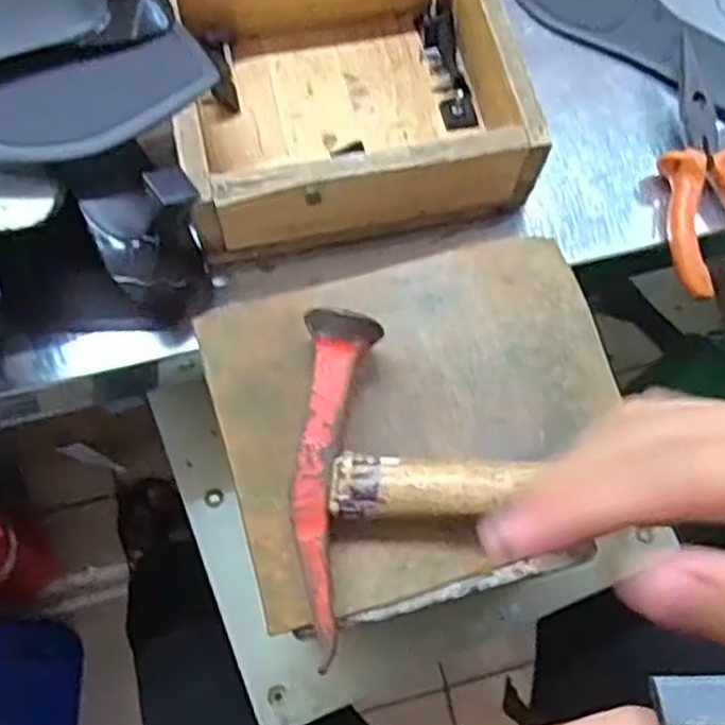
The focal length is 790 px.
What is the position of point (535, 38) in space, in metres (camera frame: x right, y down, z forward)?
(0.107, -0.201, 0.488)

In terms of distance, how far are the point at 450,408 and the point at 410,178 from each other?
0.114m

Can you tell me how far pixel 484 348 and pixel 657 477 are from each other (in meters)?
0.191

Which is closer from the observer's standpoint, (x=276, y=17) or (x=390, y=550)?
(x=390, y=550)

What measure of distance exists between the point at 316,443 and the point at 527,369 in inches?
4.35

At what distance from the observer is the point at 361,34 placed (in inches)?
18.74

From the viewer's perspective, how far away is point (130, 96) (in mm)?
387

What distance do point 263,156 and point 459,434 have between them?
18.9cm

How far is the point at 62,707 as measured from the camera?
3.334ft

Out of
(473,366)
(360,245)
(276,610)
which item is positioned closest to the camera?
(276,610)

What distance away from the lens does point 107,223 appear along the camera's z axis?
1.256ft

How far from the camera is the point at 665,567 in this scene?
0.594 ft

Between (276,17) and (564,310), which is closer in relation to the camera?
(564,310)

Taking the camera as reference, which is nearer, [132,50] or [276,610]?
[276,610]

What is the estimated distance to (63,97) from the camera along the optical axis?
1.244ft

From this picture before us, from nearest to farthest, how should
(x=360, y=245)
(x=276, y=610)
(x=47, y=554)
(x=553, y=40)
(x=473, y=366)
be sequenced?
(x=276, y=610) → (x=473, y=366) → (x=360, y=245) → (x=553, y=40) → (x=47, y=554)

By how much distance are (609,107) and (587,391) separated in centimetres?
19.9

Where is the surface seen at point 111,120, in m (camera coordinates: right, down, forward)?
(-0.121, -0.117, 0.384)

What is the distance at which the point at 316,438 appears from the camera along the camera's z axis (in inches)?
13.04

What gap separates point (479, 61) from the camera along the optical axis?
1.421 ft

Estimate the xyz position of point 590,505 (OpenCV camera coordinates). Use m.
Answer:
(0.056, 0.035, 0.194)

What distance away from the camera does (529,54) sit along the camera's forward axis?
1.594 feet

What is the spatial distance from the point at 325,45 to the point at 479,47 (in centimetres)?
9.9
